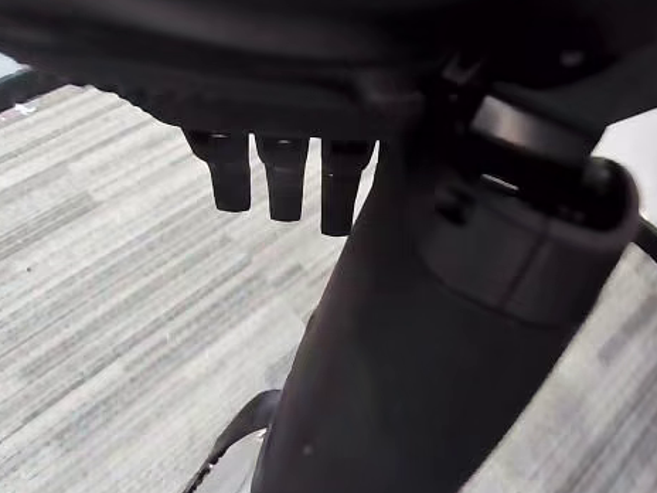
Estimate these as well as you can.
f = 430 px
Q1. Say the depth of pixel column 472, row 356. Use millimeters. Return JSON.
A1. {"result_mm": 82}

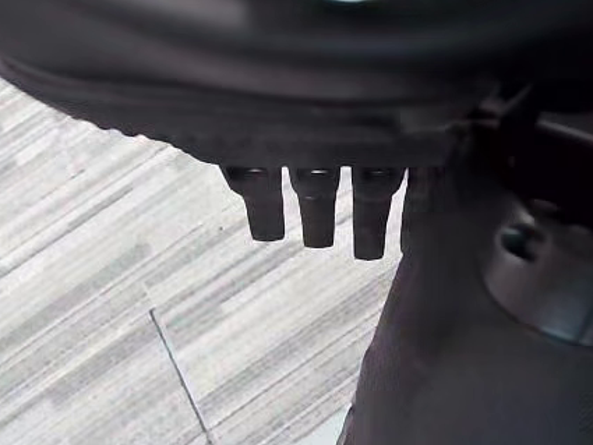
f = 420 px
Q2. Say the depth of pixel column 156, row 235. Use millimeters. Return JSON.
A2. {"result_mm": 711}

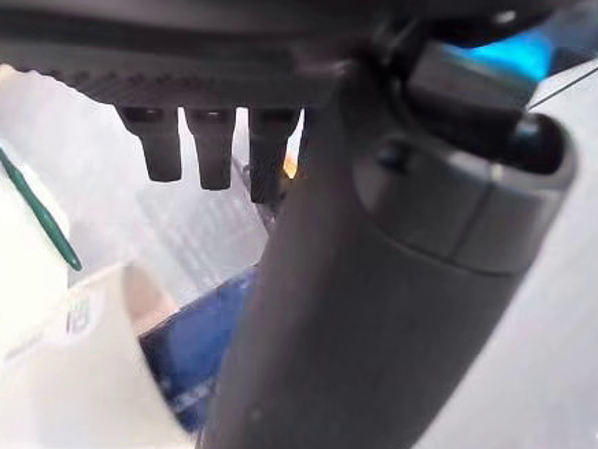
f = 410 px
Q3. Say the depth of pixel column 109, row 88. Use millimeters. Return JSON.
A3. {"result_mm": 68}

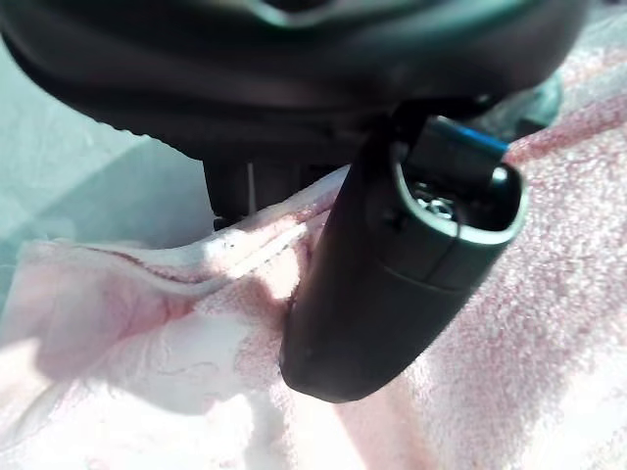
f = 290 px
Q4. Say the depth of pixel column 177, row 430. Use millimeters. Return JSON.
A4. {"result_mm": 107}

